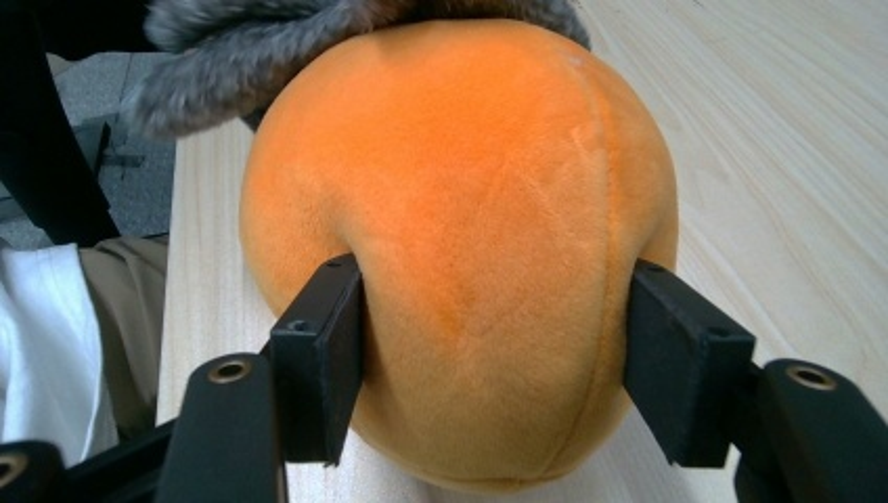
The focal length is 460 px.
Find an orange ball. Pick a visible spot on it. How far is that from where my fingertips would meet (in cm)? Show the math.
Where the fingertips would meet: pixel (479, 278), depth: about 11.2 cm
Orange ball: pixel (472, 210), depth: about 7.9 cm
Ahead = object depth - fingertip depth = 7.9 - 11.2 = -3.3 cm
Right of the fingertips: about -0.4 cm
Down from the fingertips: about -1.4 cm
Total distance = sqrt(ahead^2 + right^2 + down^2) = sqrt((-3.3)^2 + (-0.4)^2 + (-1.4)^2) = 3.6 cm
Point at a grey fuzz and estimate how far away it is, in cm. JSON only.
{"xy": [241, 53], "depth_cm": 12.8}
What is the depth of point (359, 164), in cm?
8.4
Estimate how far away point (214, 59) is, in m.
0.13
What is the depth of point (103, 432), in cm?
22.4
